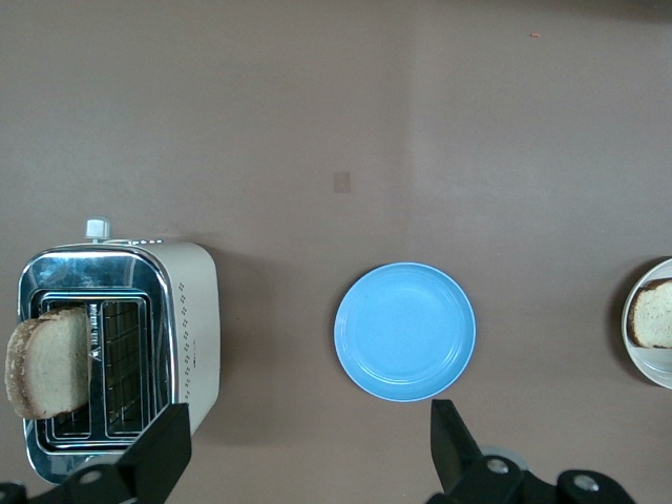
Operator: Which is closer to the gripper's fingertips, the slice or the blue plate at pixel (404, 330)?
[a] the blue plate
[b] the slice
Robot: b
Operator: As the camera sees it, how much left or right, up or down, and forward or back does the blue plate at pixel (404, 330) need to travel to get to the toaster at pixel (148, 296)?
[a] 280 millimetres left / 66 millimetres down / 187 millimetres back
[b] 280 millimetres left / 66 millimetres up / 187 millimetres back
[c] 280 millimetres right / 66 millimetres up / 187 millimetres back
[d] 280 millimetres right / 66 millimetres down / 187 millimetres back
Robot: b
